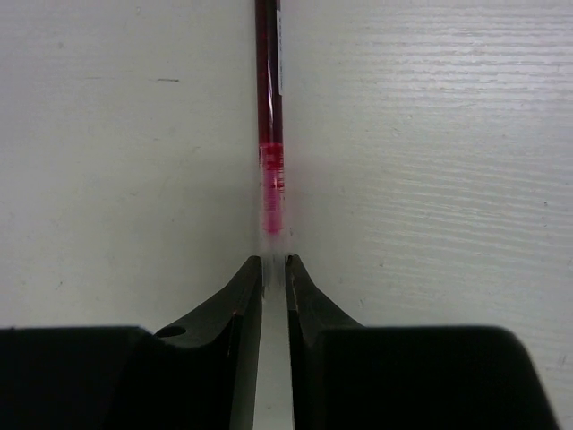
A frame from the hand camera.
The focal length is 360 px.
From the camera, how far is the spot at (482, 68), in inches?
4.9in.
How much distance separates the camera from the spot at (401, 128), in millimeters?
133mm.
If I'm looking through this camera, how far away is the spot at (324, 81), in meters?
0.134m.
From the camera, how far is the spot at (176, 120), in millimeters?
147mm.
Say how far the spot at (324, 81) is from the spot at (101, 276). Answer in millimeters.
135mm.
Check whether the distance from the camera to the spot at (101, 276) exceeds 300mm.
Nope.
